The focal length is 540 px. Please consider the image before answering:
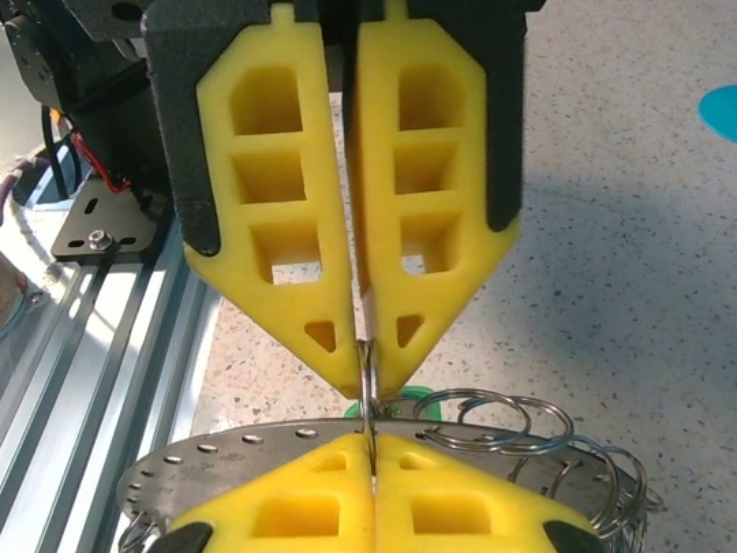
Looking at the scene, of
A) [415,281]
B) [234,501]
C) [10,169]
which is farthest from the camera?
[10,169]

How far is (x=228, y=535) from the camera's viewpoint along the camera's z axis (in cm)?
6.2

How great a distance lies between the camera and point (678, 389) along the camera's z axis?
0.253 meters

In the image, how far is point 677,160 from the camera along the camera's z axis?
1.158 feet

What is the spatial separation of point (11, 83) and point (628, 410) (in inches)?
23.15

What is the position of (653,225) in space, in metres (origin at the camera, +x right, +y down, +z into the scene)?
(0.171, -0.030, 0.319)

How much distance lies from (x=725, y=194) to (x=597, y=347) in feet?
0.489

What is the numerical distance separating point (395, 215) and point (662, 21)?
510mm

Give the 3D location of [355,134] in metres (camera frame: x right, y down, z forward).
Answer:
(-0.002, -0.024, 0.091)

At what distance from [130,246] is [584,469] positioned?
302mm

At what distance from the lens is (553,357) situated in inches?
10.64

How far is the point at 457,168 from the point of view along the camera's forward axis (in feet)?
0.285

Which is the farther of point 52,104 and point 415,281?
point 52,104

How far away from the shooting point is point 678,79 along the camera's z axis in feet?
1.343

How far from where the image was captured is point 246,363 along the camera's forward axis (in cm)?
28.4

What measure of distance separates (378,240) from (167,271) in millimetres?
278

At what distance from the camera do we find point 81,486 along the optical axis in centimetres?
25.2

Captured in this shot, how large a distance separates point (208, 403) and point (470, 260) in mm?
218

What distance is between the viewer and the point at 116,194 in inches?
14.49

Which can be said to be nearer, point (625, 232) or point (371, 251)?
point (371, 251)

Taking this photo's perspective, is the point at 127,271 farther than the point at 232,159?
Yes

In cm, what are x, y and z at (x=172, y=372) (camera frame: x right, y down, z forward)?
(-10.6, 5.2, 28.9)

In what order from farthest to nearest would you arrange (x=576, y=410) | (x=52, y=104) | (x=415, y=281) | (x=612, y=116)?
(x=612, y=116) → (x=52, y=104) → (x=576, y=410) → (x=415, y=281)
